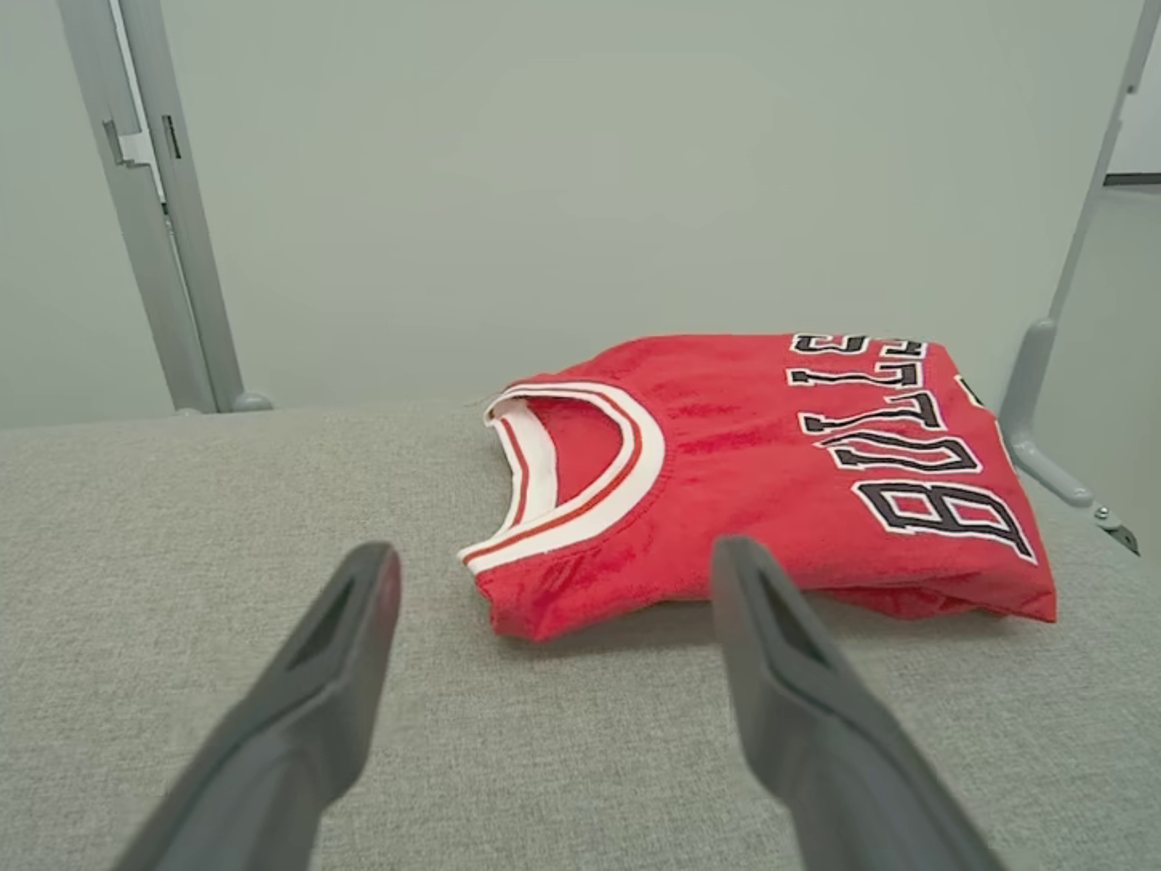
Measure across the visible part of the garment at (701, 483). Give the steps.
Physical size ≈ 19.9 cm
Edge pixels: (513, 491), (1014, 472)
Size in the image = √((1014 - 513)² + (491 - 472)²) = 501 px
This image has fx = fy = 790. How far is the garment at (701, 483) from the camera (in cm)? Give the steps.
Depth = focal length · physical size / size in the image = 790 · 19.9 / 501 = 31.4 cm
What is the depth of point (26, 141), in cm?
64.1
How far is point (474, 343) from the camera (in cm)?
79.6
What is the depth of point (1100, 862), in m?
0.217
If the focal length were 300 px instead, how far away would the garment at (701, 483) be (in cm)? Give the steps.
Depth = focal length · physical size / size in the image = 300 · 19.9 / 501 = 11.9 cm
